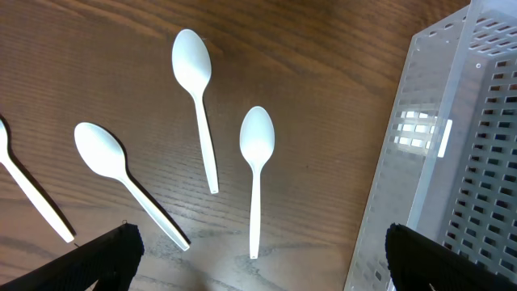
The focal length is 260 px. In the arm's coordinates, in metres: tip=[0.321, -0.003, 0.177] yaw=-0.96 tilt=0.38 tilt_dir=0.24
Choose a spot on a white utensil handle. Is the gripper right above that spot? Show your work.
White utensil handle: at (35, 196)
Going straight down, the gripper lands at: (233, 159)
Error right in the picture ≈ -0.199 m
Error up in the picture ≈ -0.037 m
Picture right, in the arm's axes = (cos(yaw), sin(yaw)) = (cos(-0.96), sin(-0.96)) = (0.574, -0.819)
Picture up, in the arm's axes = (-sin(yaw), cos(yaw)) = (0.819, 0.574)
Move = error right × picture right + error up × picture up = -0.199 × (0.574, -0.819) + (-0.037) × (0.819, 0.574) = (-0.145, 0.142) m
Goal = tip + move = (0.321, -0.003) + (-0.145, 0.142) = (0.176, 0.139) m
Distance to move = √((-0.145)² + 0.142²) = 0.203 m
Lined up (within 0.02 m)? 0.203 ≥ 0.02, so no
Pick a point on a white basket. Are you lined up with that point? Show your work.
White basket: at (447, 195)
Going straight down, the gripper lands at: (233, 159)
Error right in the picture ≈ 0.259 m
Error up in the picture ≈ -0.045 m
Picture right, in the arm's axes = (cos(yaw), sin(yaw)) = (cos(-0.96), sin(-0.96)) = (0.574, -0.819)
Picture up, in the arm's axes = (-sin(yaw), cos(yaw)) = (0.819, 0.574)
Move = error right × picture right + error up × picture up = 0.259 × (0.574, -0.819) + (-0.045) × (0.819, 0.574) = (0.112, -0.238) m
Goal = tip + move = (0.321, -0.003) + (0.112, -0.238) = (0.433, -0.241) m
Distance to move = √(0.112² + (-0.238)²) = 0.263 m
Lined up (within 0.02 m)? 0.263 ≥ 0.02, so no
